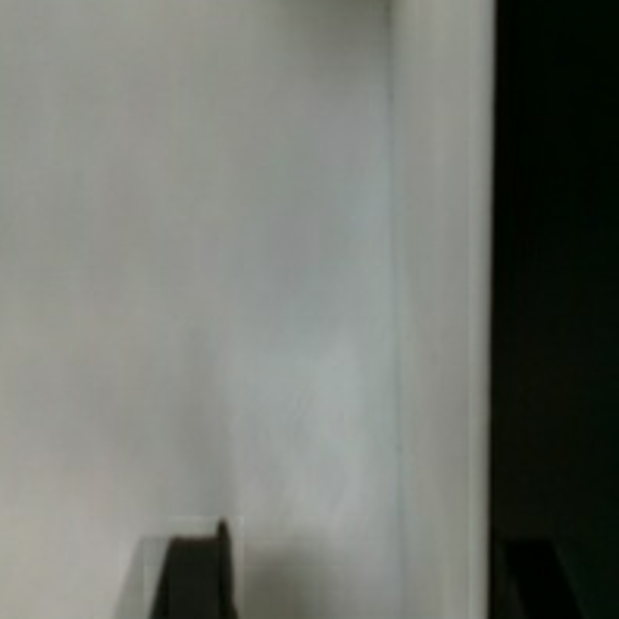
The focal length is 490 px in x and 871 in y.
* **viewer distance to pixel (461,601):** 7.7 cm
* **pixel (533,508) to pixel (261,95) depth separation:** 2.2 cm
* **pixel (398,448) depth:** 9.4 cm
